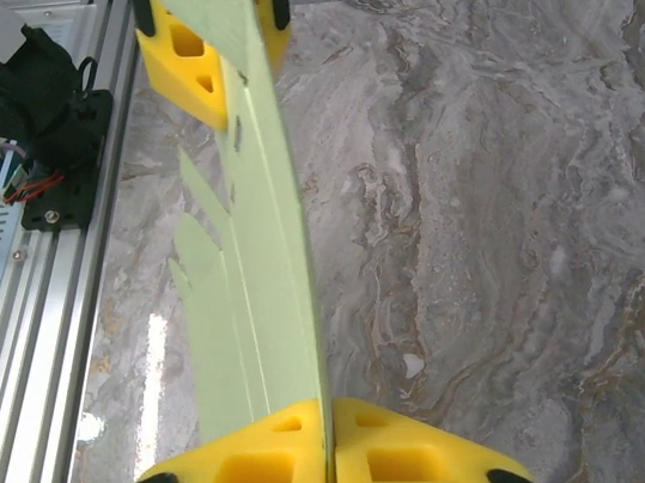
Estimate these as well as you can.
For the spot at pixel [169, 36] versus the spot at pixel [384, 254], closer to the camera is the spot at pixel [169, 36].
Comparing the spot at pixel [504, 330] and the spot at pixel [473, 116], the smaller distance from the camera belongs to the spot at pixel [504, 330].
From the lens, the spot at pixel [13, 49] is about 41 cm away.
